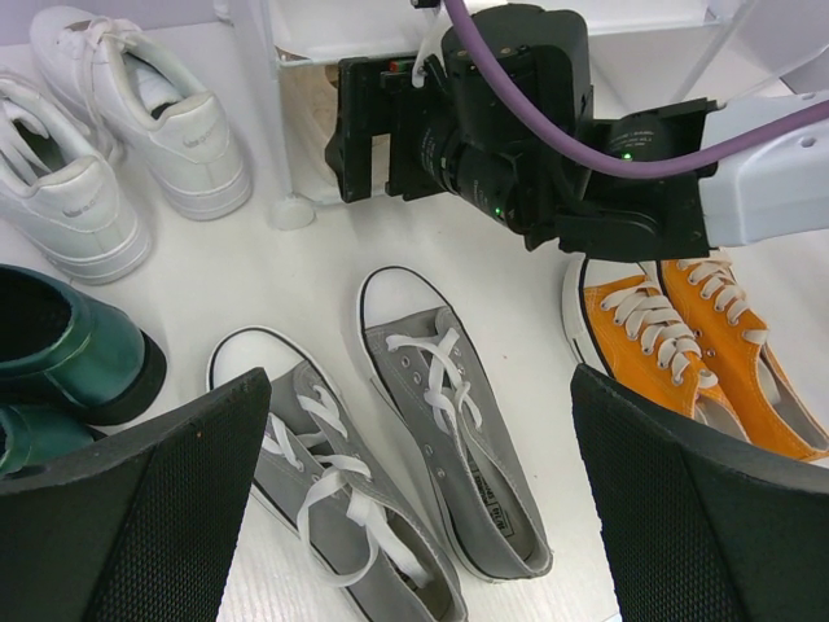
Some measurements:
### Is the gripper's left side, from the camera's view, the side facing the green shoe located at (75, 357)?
yes

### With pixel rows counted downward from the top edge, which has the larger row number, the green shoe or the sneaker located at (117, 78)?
the green shoe

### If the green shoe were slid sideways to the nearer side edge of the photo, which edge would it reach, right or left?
left

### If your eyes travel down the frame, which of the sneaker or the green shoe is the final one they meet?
the green shoe

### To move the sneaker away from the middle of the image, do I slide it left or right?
left

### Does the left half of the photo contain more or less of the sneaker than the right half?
more

